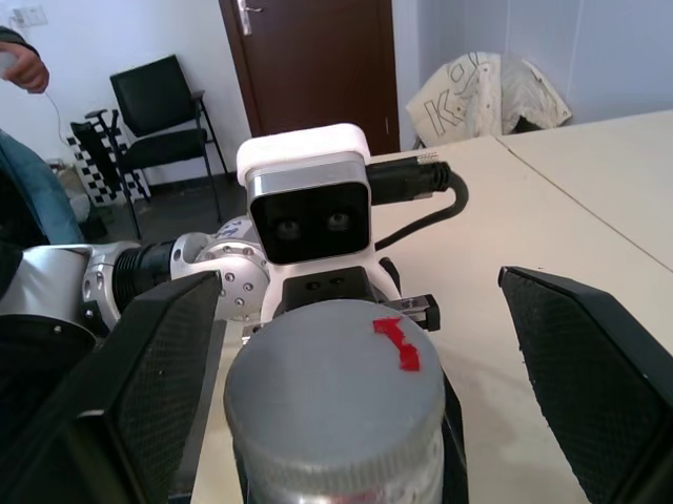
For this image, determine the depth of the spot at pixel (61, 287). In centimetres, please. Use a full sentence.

In camera coordinates, the spot at pixel (61, 287) has a depth of 26.1 cm.

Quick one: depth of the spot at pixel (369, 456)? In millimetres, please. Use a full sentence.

In camera coordinates, the spot at pixel (369, 456) has a depth of 67 mm.

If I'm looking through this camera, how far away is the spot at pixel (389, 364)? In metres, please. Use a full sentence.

From where the picture was taken, the spot at pixel (389, 364) is about 0.083 m away.

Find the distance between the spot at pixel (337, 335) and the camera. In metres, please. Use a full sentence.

The z-distance from the camera to the spot at pixel (337, 335) is 0.091 m.

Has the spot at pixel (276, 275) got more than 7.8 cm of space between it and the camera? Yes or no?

Yes.

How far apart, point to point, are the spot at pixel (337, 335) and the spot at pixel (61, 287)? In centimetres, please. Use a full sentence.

The straight-line distance between the spot at pixel (337, 335) and the spot at pixel (61, 287) is 24.1 cm.

